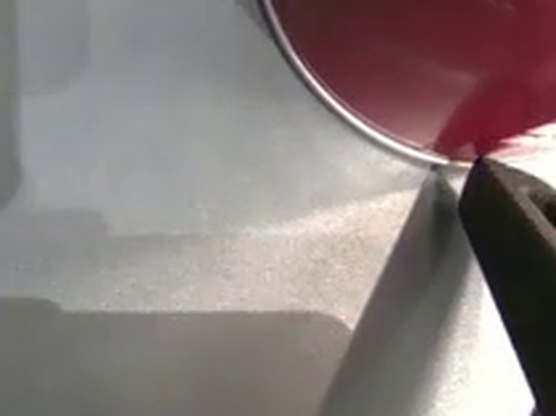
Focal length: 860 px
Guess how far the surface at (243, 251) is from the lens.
0.135 m
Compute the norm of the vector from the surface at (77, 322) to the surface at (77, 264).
0.009 m
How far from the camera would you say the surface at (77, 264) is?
0.128 m
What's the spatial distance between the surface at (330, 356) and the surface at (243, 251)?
0.021 m
